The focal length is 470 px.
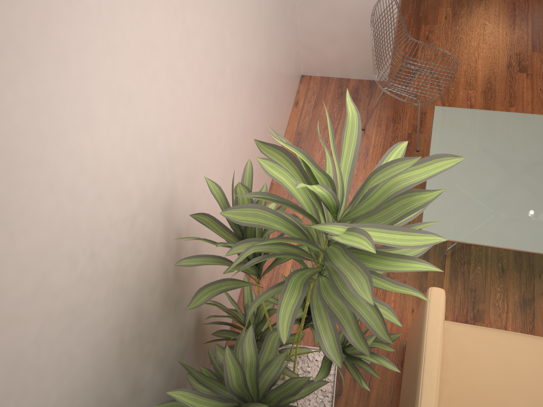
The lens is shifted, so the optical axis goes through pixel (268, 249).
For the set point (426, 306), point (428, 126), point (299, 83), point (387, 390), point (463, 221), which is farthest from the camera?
point (299, 83)

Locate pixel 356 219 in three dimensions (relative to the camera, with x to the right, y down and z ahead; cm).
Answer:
(24, -8, 125)

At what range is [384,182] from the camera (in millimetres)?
1144

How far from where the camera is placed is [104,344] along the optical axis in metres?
1.53

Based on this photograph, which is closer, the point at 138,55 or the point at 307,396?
the point at 138,55

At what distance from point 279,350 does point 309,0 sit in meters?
2.47

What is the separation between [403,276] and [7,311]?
2409 mm

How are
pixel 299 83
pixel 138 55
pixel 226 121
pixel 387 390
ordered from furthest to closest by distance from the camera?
pixel 299 83
pixel 387 390
pixel 226 121
pixel 138 55

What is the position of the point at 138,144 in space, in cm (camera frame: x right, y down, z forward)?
(-43, -35, 155)

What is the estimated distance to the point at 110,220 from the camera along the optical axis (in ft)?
4.76

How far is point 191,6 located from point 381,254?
1.23m

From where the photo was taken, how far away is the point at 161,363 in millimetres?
2013

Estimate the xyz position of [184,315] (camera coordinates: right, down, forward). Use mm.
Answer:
(-389, 309, 2186)

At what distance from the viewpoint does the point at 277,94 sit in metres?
3.23

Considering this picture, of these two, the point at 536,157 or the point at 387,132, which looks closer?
the point at 536,157

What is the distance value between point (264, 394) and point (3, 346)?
850 mm

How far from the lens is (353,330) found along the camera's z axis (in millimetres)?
1324

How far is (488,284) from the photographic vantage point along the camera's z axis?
9.52 ft

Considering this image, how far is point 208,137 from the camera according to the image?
214 cm

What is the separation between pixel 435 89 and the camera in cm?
368

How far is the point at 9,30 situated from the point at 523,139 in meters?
2.65

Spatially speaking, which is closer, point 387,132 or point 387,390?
point 387,390

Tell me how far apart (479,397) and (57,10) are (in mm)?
2262
